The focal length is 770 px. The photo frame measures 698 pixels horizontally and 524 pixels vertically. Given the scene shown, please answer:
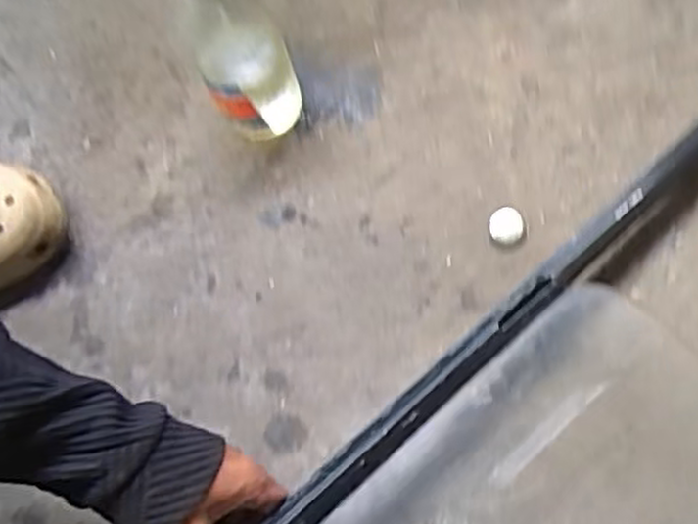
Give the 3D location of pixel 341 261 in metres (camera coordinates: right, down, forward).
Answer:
(-0.003, -0.001, 0.613)

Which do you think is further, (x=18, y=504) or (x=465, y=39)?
(x=465, y=39)

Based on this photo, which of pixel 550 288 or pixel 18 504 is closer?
pixel 550 288

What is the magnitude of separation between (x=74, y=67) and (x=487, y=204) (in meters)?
0.387

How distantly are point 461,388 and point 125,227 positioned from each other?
0.318m

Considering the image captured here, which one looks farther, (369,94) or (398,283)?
(369,94)

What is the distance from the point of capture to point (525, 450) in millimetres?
495

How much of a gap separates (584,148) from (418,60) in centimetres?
16.7

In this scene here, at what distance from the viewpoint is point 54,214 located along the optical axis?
629 millimetres

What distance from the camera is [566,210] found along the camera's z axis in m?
0.604

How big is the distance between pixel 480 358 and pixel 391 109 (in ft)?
0.828

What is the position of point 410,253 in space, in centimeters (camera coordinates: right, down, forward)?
(5.1, -0.7, 61.1)

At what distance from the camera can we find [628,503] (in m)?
0.517

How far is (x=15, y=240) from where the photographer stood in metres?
0.621

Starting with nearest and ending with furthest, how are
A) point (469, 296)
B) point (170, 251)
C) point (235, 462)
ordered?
point (235, 462) → point (469, 296) → point (170, 251)

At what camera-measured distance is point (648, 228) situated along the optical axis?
1.903 ft

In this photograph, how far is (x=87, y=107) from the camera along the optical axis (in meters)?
0.710

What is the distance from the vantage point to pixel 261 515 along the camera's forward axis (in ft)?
1.587

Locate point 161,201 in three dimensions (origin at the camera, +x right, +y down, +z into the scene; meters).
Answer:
(-0.152, -0.051, 0.669)

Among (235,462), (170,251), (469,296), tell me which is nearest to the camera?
(235,462)

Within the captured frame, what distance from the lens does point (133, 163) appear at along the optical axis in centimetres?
68.5

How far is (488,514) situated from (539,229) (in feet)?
0.729

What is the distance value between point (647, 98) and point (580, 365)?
9.91 inches
